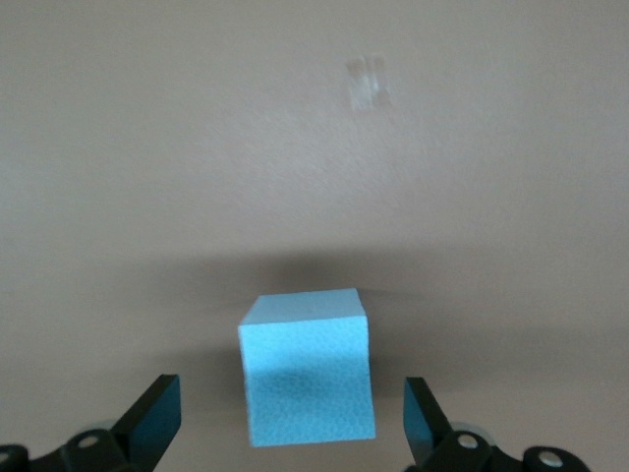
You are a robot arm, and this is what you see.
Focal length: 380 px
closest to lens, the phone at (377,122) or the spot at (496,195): No phone in view
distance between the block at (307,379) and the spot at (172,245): 11.3 centimetres
